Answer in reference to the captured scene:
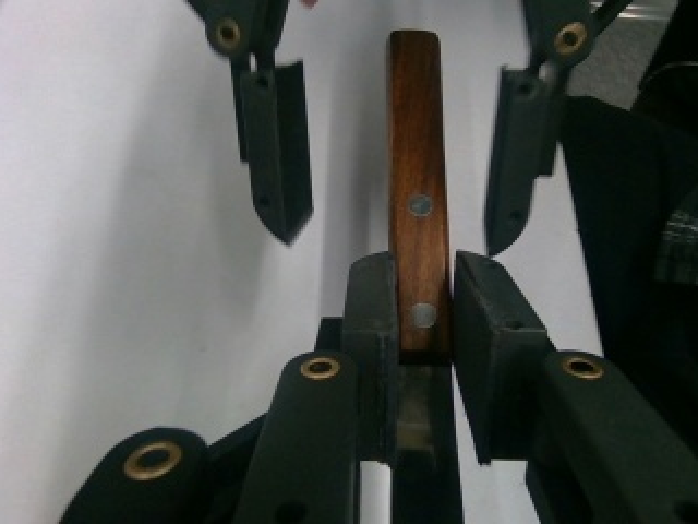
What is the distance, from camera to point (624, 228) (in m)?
0.25

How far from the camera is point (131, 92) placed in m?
0.20

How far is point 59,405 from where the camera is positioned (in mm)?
151

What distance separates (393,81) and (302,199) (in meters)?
0.04

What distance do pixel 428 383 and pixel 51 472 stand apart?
0.12 metres

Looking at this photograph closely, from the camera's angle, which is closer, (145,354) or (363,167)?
(145,354)

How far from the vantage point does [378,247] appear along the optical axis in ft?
0.56

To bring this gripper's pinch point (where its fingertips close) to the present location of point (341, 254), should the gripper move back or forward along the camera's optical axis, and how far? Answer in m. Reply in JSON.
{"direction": "forward", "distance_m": 0.056}

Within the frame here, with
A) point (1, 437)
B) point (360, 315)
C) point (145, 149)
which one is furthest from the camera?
point (145, 149)

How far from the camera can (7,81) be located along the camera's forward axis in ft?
0.66

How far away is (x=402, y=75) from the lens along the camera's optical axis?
119 millimetres

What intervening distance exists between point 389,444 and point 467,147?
0.14 meters

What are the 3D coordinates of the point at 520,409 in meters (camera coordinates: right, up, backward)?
(0.024, -0.021, -0.066)

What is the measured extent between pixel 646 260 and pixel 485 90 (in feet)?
0.45

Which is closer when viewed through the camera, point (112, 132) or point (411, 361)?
point (411, 361)

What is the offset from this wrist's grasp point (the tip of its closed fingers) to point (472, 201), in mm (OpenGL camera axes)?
(30, 30, -63)

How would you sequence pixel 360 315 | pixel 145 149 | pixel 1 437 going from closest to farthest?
pixel 360 315
pixel 1 437
pixel 145 149

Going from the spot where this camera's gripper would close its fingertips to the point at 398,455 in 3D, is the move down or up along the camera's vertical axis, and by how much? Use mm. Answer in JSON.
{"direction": "down", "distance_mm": 24}

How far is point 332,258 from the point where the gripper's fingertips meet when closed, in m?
0.06

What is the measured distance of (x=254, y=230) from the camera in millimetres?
173

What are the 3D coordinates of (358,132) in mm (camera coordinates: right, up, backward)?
(4, 52, -189)

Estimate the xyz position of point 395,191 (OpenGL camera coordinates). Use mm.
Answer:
(10, 15, -101)

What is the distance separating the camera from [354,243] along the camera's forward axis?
17.0 centimetres

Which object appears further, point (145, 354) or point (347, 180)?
point (347, 180)

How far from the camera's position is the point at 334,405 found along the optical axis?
2.30 inches

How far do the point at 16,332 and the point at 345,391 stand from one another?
14.6 cm
